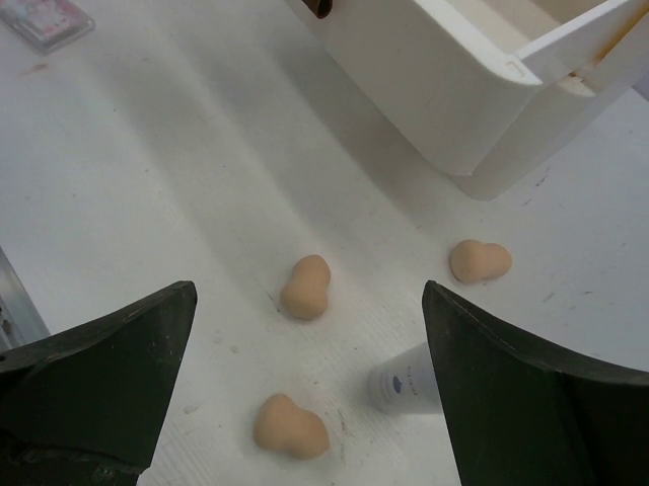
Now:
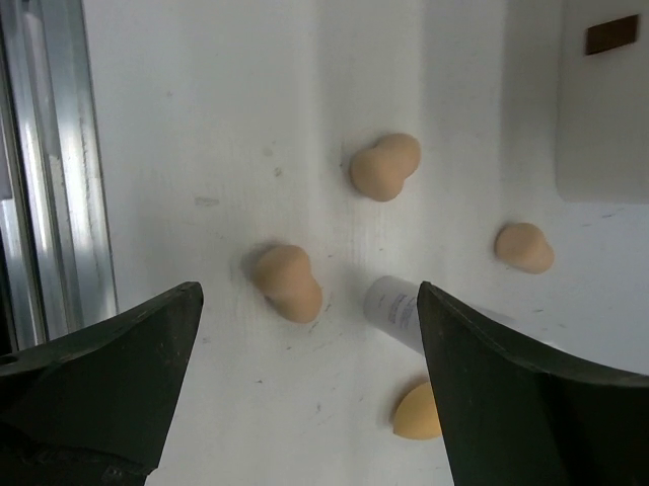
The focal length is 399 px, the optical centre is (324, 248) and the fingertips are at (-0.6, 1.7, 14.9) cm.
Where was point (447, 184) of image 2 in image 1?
[374, 262]
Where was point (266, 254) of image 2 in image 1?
[259, 416]
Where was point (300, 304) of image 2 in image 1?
[303, 439]
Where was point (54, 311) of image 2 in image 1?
out of view
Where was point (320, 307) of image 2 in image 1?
[328, 430]
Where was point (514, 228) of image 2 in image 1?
[455, 252]
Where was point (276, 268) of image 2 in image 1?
[261, 422]
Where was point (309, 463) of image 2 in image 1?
out of view
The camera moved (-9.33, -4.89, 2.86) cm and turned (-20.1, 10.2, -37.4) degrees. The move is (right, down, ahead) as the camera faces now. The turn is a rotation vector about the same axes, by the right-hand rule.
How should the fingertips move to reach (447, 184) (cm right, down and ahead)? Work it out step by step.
Match in image 1: (374, 262)
Lens distortion: small
Corrected for the turn = (374, 262) rotated by (20.1, -10.2, 37.4) degrees = (334, 134)
Disparity in x = 334 − 447 = -113 px
Pixels from centre = 334 − 324 = 10 px
Depth = (focal length × move right − pixels from centre × move ahead) / disparity = (399 × (-9.33) − 10 × 2.86) / (-113) = (-3722.67 − 28.6) / (-113) = -3751.27 / (-113) = 33.2 cm
Right of the camera = (x − centre x) × depth / focal length = (447 − 324) × 33.2 / 399 = 10.2 cm
Down from the camera = (y − centre y) × depth / focal length = (184 − 248) × 33.2 / 399 = -5.3 cm
Offset = (right, down, depth) − fingertips = (10.2, -5.3, 33.2) − (-0.6, 1.7, 14.9) = (10.8, -7.0, 18.3) cm
Between the fingers? no
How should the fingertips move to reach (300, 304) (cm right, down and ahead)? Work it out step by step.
Match in image 1: (303, 439)
Lens distortion: small
Corrected for the turn = (303, 439) rotated by (20.1, -10.2, 37.4) degrees = (174, 229)
Disparity in x = 174 − 300 = -126 px
Pixels from centre = 174 − 324 = -150 px
Depth = (focal length × move right − pixels from centre × move ahead) / disparity = (399 × (-9.33) − (-150) × 2.86) / (-126) = (-3722.67 − (-429)) / (-126) = -3293.67 / (-126) = 26.1 cm
Right of the camera = (x − centre x) × depth / focal length = (300 − 324) × 26.1 / 399 = -1.6 cm
Down from the camera = (y − centre y) × depth / focal length = (304 − 248) × 26.1 / 399 = 3.7 cm
Offset = (right, down, depth) − fingertips = (-1.6, 3.7, 26.1) − (-0.6, 1.7, 14.9) = (-1.0, 2.0, 11.2) cm
Between the fingers? no
